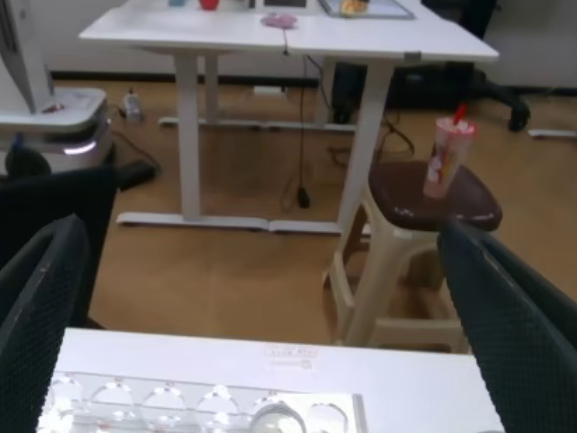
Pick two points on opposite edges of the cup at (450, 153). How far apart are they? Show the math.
Physical size ≈ 18.3 cm
Edge pixels: (442, 198), (457, 123)
Size in the image = √((457 - 442)² + (198 - 123)²) = 76 px
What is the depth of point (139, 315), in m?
1.441
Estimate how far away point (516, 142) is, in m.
2.408
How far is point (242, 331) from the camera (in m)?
1.393
